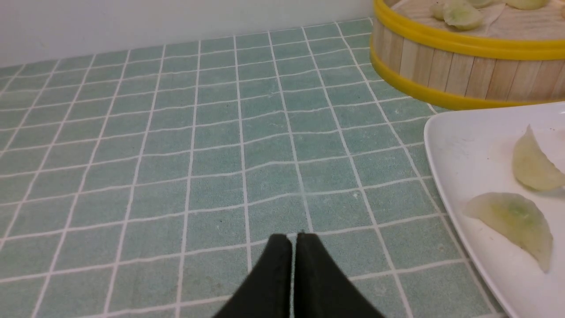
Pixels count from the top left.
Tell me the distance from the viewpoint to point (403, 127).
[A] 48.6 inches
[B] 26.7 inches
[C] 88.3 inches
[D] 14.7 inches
D
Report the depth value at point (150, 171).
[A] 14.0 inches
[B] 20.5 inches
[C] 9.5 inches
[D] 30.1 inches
A
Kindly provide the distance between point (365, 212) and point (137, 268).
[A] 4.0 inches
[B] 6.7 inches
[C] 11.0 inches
B
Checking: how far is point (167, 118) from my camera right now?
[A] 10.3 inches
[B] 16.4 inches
B
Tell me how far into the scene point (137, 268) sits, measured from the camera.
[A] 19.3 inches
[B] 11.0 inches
B
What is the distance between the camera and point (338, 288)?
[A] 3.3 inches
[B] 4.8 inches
A
